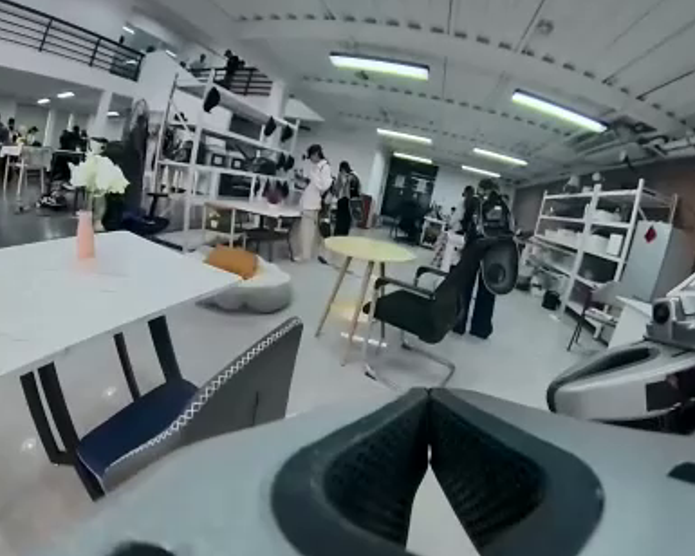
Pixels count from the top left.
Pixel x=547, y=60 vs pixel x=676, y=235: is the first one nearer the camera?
No

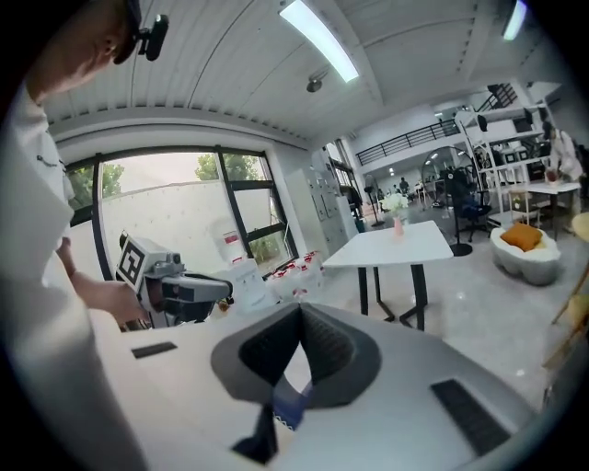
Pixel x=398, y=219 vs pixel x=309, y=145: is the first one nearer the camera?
Yes

